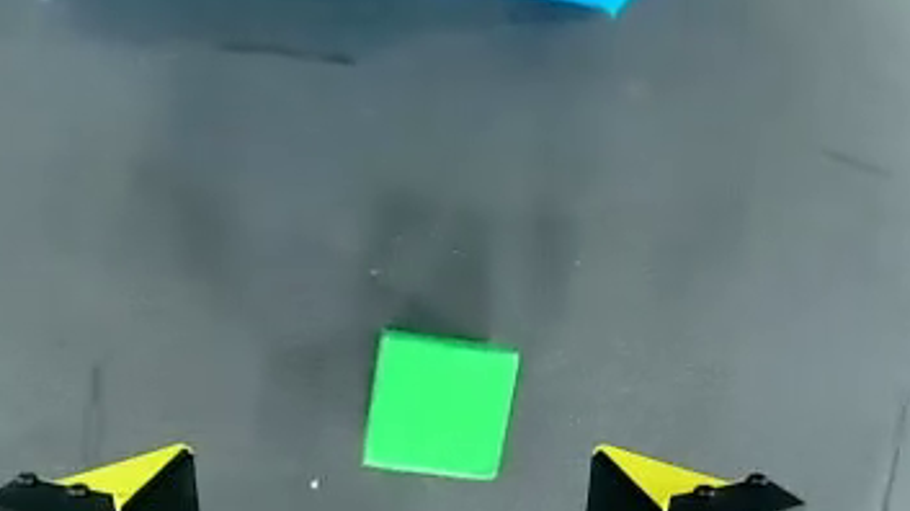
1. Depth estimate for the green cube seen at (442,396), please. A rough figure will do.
about 11 centimetres
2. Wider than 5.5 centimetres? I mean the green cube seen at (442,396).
no
